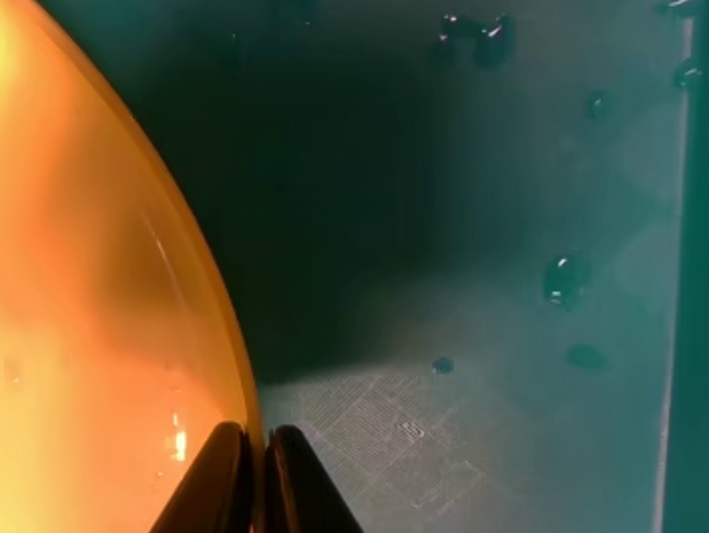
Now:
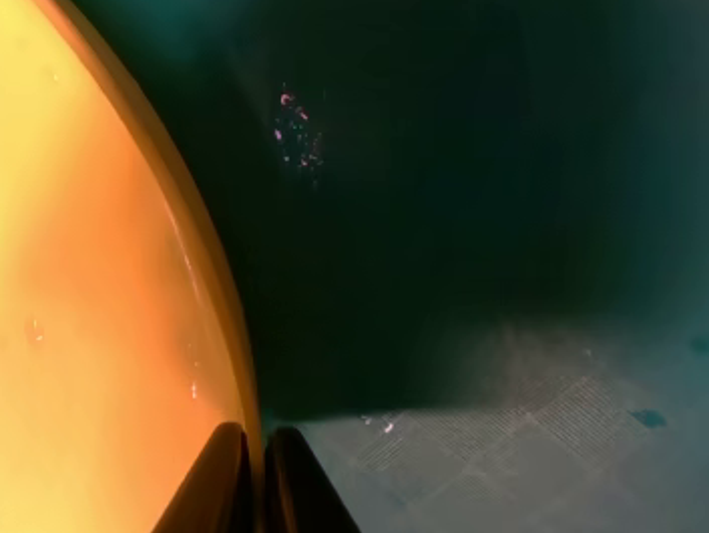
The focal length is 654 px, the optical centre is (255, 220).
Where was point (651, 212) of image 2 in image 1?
[397, 261]
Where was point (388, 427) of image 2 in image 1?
hidden
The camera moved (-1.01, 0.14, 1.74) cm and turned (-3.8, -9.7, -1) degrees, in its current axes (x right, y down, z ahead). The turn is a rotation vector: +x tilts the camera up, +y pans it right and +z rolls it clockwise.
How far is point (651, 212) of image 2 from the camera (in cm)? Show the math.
In image 1: (397, 261)
Lens distortion: small
Without the rotation = (397, 261) rotated by (3.8, 9.7, 1) degrees = (518, 222)
Disparity in x = 518 - 651 = -133 px
Pixels from centre = 518 - 255 = 263 px
Depth = (focal length * move right - pixels from centre * move ahead) / disparity = (654 * (-1.01) - 263 * 1.74) / (-133) = (-660.54 - 457.62) / (-133) = -1118.16 / (-133) = 8.4 cm
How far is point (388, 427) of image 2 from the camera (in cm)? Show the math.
In image 1: hidden, so can't triangulate
Depth ≈ 10.2 cm
